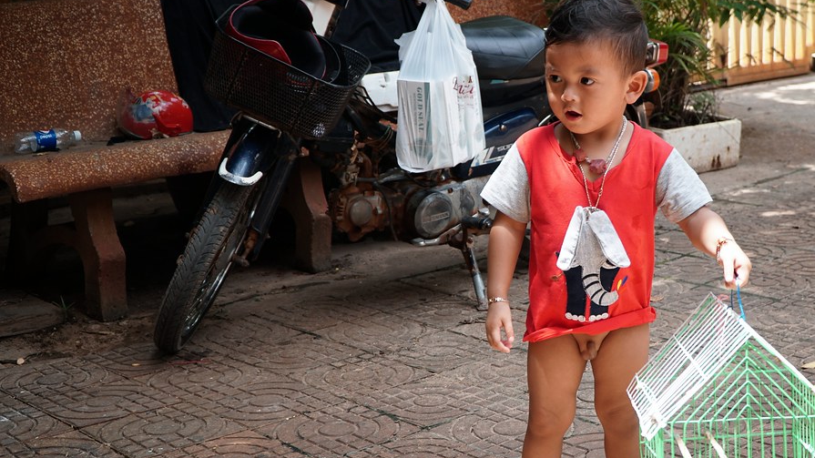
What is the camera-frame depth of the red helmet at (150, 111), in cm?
525.4
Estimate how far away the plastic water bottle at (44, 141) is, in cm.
493.4
